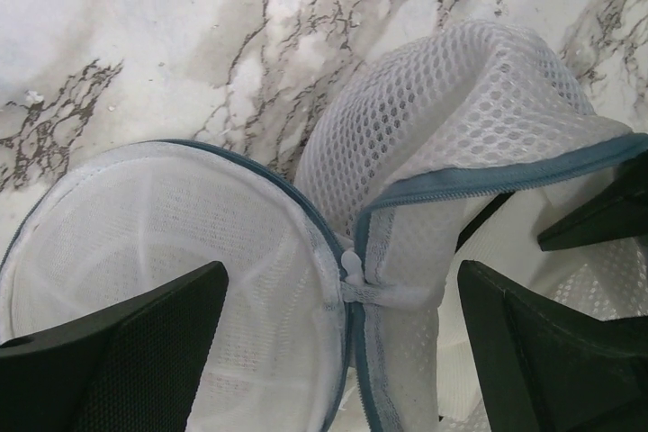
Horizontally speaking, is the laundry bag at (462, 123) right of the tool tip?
Yep
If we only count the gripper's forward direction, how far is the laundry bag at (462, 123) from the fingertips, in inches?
It's 0.5 inches.
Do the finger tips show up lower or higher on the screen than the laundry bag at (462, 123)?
In the picture, the finger tips appear lower than the laundry bag at (462, 123).
